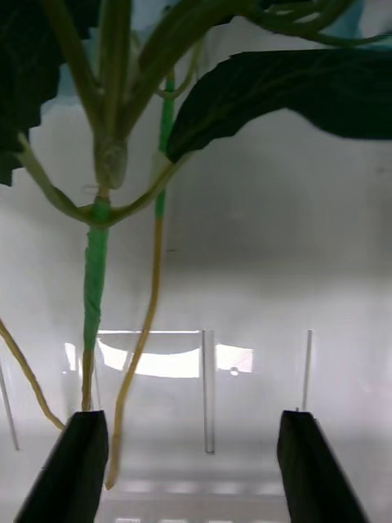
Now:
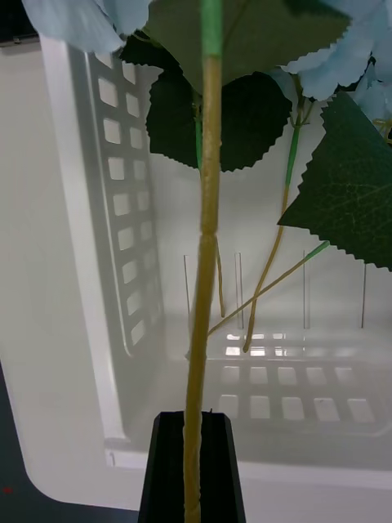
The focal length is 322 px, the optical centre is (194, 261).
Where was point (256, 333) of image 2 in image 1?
[127, 459]
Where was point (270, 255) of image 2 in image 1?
[143, 336]
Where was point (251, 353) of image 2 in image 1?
[120, 491]
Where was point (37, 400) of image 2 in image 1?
out of view
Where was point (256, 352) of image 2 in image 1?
[127, 489]
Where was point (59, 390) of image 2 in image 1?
out of view
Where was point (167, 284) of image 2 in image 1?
out of view
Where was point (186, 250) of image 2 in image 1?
out of view
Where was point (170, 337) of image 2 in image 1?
out of view
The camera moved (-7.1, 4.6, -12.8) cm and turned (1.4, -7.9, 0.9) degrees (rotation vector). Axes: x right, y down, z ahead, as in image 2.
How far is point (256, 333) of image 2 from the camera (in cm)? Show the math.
In image 1: (127, 459)
Lens distortion: small
Without the rotation = (127, 459) rotated by (-1.4, 7.9, -0.9) degrees = (175, 467)
Parallax in y = 467 - 333 = 134 px
Pixels from centre = 467 - 261 = 206 px
Depth = (focal length * move down - pixels from centre * move ahead) / parallax = (322 * 4.6 - 206 * (-12.8)) / 134 = (1481.2 - (-2636.8)) / 134 = 4118 / 134 = 30.7 cm
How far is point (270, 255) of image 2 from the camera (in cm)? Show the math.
In image 1: (143, 336)
Lens distortion: small
Without the rotation = (143, 336) rotated by (-1.4, 7.9, -0.9) degrees = (189, 344)
Parallax in y = 344 - 255 = 89 px
Pixels from centre = 344 - 261 = 83 px
Depth = (focal length * move down - pixels from centre * move ahead) / parallax = (322 * 4.6 - 83 * (-12.8)) / 89 = (1481.2 - (-1062.4)) / 89 = 2543.6 / 89 = 28.6 cm
